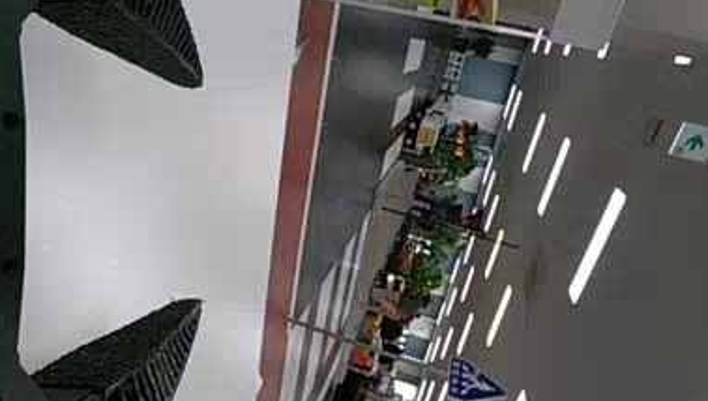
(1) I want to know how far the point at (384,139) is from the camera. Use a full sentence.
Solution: The image puts the point at (384,139) at a depth of 20.6 feet.
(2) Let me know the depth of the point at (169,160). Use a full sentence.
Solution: The range from the camera to the point at (169,160) is 1.1 feet.
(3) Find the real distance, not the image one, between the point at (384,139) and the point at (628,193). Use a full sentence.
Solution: A string stretched from the point at (384,139) to the point at (628,193) would measure 11.3 feet.
